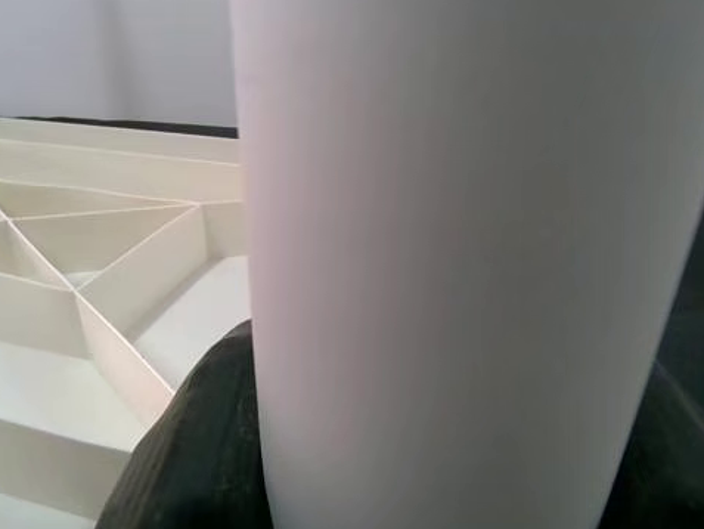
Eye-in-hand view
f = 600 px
Input: Find the depth of the point at (183,399). [m]
Output: 0.065 metres
Input: Which is further into the scene, the point at (92,9) or the point at (197,379)?
Output: the point at (92,9)
Input: Estimate how far from the lens the point at (486,497) is. [m]
Output: 0.053 metres
Input: How far from the point at (357,123) is the point at (486,497) (m)?
Output: 0.034 metres
Input: What is the depth value of the point at (77,309) (m)?
Output: 0.268 metres
Input: From the camera, how far is the point at (474,86) (m)?
Output: 0.046 metres
Input: 0.1 metres — is the point at (357,123) closer than that to the camera? Answer yes or no.
Output: yes
